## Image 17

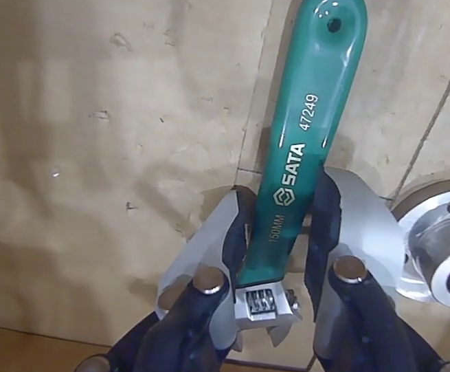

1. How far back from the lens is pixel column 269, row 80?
The depth is 10.4 cm.
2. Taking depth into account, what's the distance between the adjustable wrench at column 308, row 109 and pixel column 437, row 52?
4.4 cm
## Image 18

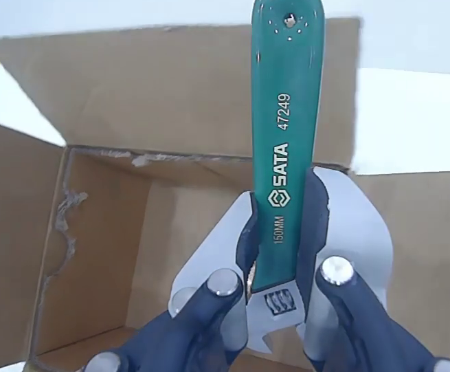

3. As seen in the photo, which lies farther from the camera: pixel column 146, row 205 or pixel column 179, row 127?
The farther one is pixel column 146, row 205.
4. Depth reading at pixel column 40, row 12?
Close to 159.8 cm.
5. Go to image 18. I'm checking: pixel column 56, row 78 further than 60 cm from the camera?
nope
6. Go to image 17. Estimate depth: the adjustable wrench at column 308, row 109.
Approximately 9.9 cm.
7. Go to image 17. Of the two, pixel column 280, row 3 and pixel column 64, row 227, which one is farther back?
Pixel column 64, row 227 is further away.
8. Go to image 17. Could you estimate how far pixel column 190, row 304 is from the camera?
It's roughly 8.1 cm from the lens.
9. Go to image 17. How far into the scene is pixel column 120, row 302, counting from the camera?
Estimated at 15.9 cm.
